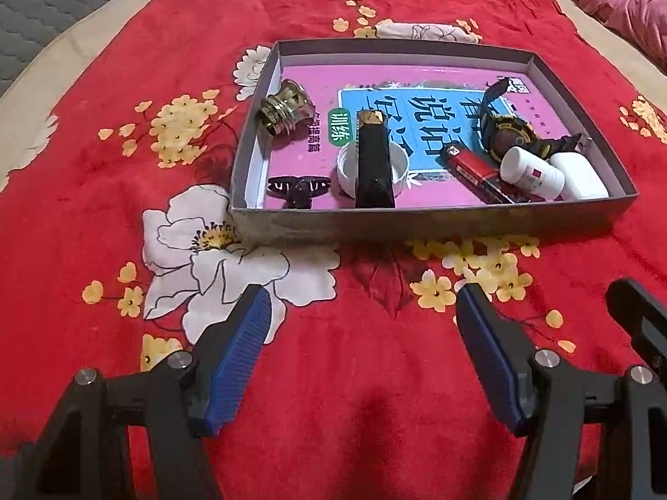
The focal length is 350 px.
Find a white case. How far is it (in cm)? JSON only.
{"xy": [579, 174], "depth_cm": 23.7}
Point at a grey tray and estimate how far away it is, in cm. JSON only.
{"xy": [427, 220], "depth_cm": 20.7}
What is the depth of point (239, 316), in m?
0.096
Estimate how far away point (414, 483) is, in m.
0.129
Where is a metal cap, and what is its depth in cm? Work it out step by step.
Location: (282, 109)
Edges: (265, 130), (306, 92)
Size in the image = √((306 - 265)² + (130 - 92)²) = 56 px
Actual size ≈ 4.3 cm
Distance from the camera = focal length · actual size / size in the image = 350 · 4.3 / 56 = 26.9 cm
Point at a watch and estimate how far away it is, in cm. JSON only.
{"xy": [511, 132], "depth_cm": 24.2}
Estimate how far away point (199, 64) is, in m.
0.344
